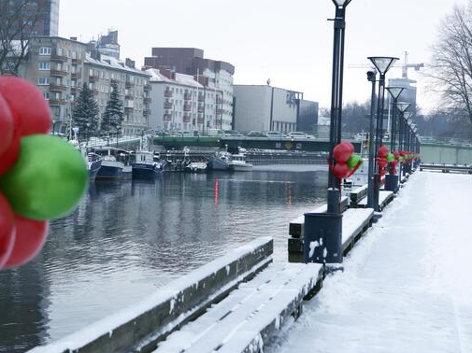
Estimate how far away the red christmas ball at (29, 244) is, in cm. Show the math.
Edge pixels: (22, 217), (12, 267)
Actual span ≈ 17.3 cm
Span in pixels = √((22 − 12)² + (267 − 217)²) = 51 px
Focal length ≈ 870 px
Depth = focal length × actual span / span in pixels = 870 × 17.3 / 51 = 295.1 cm
